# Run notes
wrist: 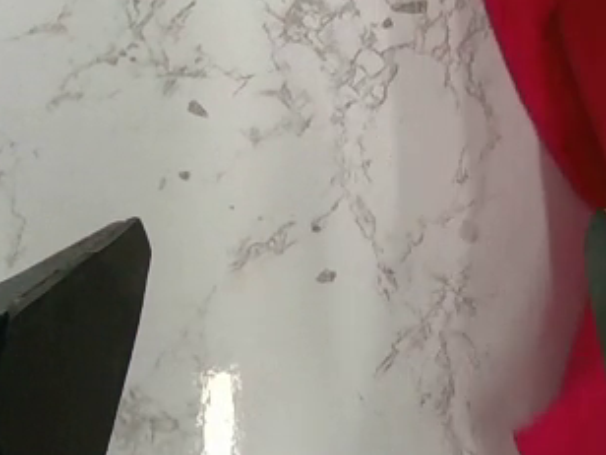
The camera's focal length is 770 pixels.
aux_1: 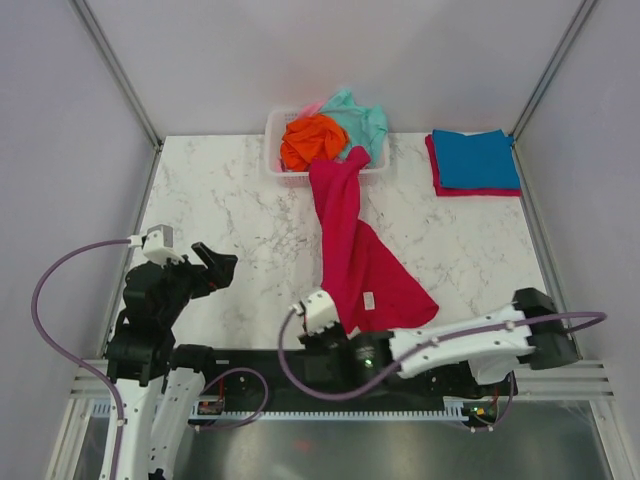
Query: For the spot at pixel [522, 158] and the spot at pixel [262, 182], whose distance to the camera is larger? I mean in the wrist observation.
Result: The spot at pixel [522, 158]
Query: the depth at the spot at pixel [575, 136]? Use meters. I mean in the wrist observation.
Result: Roughly 0.456 meters
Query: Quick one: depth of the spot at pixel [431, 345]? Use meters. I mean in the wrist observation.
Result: Roughly 0.412 meters
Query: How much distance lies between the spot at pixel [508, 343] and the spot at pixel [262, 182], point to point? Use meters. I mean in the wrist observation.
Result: Roughly 0.167 meters
